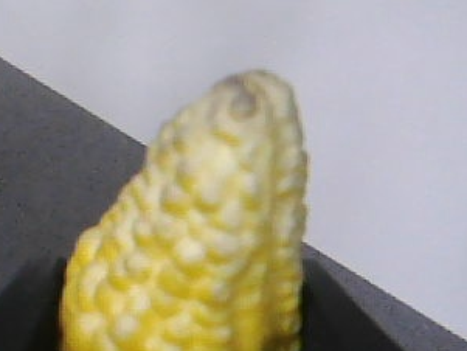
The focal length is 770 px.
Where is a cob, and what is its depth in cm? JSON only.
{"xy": [182, 302], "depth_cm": 9.2}
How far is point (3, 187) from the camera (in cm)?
73.1
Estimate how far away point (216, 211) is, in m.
0.094
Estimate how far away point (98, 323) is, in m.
0.095
